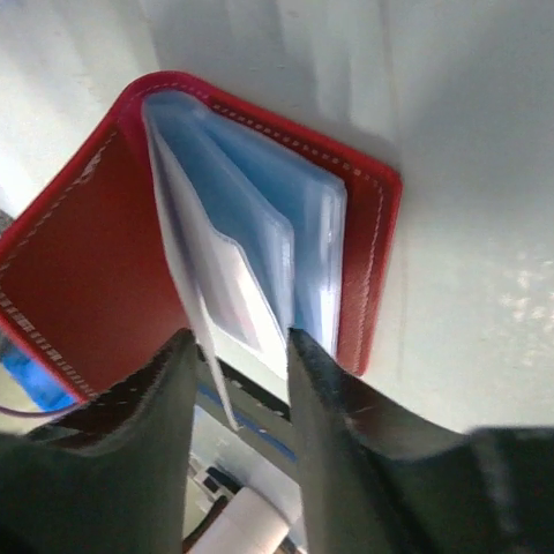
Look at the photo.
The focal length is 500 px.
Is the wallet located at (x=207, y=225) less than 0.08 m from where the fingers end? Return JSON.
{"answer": true}

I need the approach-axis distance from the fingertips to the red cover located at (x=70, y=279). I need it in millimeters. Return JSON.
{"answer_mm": 8}

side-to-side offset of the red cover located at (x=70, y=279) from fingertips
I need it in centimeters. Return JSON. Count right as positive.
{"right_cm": -4.9}

